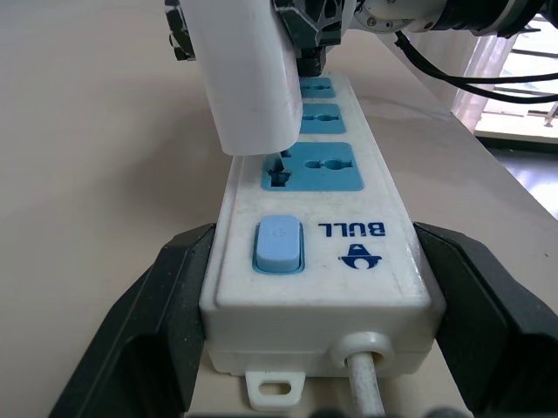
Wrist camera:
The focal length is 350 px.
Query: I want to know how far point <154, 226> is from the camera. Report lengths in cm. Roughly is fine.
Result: 14 cm
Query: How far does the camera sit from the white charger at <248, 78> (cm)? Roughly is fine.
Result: 8 cm
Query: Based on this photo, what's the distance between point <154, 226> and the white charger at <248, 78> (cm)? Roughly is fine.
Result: 8 cm
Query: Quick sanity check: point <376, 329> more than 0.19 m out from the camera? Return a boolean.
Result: false
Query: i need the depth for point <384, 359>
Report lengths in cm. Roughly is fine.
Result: 8 cm
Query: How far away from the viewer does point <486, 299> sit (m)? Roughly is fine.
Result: 0.06 m
